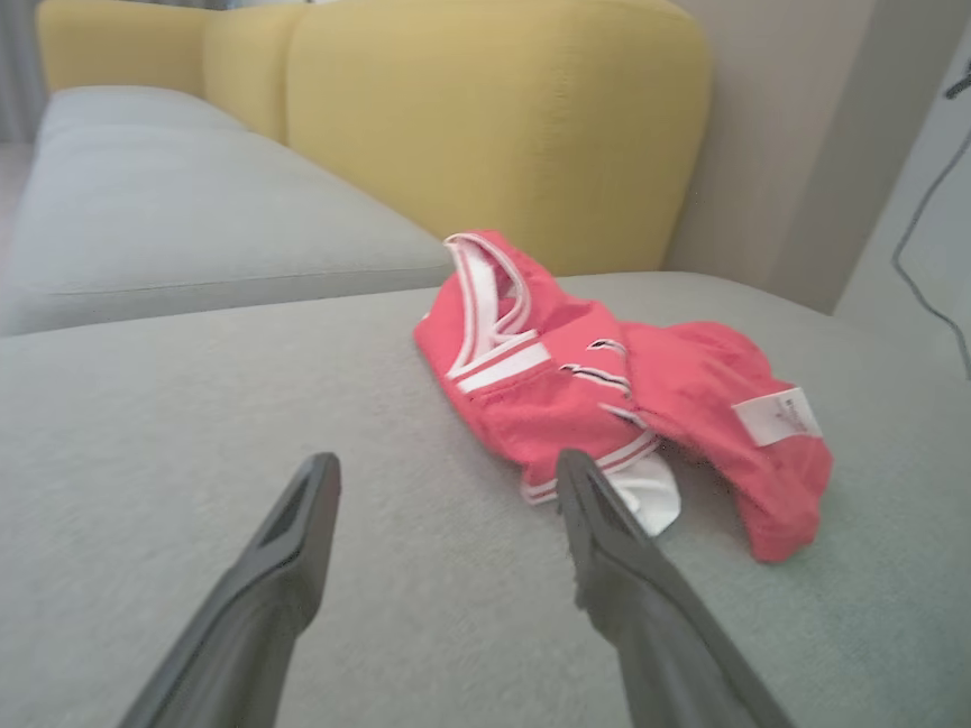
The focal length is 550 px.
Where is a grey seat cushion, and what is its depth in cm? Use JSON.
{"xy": [71, 460], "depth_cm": 26.1}
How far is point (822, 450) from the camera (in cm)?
30.4
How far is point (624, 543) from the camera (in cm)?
8.3
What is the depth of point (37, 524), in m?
0.23
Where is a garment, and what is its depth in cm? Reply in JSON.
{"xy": [560, 376], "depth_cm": 27.0}
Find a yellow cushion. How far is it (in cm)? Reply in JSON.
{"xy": [250, 30], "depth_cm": 162.3}
